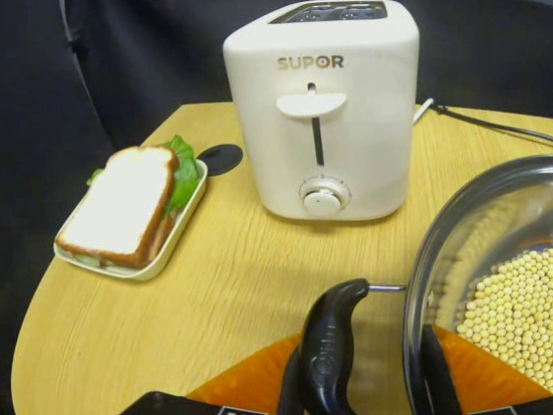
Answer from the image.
Which is further into the scene, the white toaster at (321, 113) or the plate at (157, 265)? Tell me briefly.
The plate sits farther back.
Estimate how far from the lens point (176, 64) is. Tell me briefly.
461 mm, roughly.
Need depth of the wooden table at (221, 284) from the camera. Tell me briefly.
Looks like 215 mm.
Distance of point (137, 198) from the lens? Tell me briefly.
It's 242 mm away.
What depth would a depth sensor at the camera report for point (332, 125)? Tell me briefly.
Maybe 171 mm.
What's the depth to point (207, 208)? Tell me briefly.
Maybe 272 mm.
Tell me the distance between the camera and point (174, 314). Tell me briefly.
204 mm.
Can you tell me which is farther away, point (311, 343) or point (129, 164)? Tell me briefly.
That would be point (129, 164).
